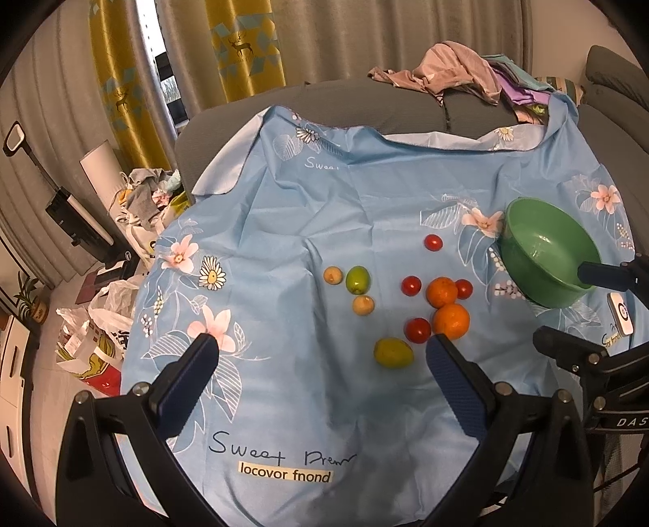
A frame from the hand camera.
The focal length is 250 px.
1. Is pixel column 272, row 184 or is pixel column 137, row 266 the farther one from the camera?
pixel column 137, row 266
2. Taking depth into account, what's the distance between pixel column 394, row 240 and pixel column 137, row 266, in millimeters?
1262
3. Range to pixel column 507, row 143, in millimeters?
499
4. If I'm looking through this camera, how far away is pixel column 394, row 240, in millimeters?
388
